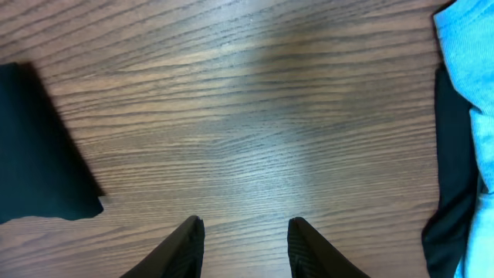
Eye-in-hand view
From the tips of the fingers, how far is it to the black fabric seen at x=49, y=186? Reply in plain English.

About 9.1 inches straight-line.

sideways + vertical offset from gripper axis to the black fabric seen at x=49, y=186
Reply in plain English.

To line the gripper up with the black fabric seen at x=49, y=186 in its own frame, it should move 7.3 inches left and 2.7 inches down.

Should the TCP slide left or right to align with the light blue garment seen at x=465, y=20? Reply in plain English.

It's right for the light blue garment seen at x=465, y=20.

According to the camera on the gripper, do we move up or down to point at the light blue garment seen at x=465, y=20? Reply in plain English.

Up, in the image.

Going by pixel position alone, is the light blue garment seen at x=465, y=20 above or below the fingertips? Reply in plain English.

In the picture, the light blue garment seen at x=465, y=20 is above the fingertips.

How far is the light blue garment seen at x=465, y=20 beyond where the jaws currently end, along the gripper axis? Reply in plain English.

Estimated 3.6 inches.

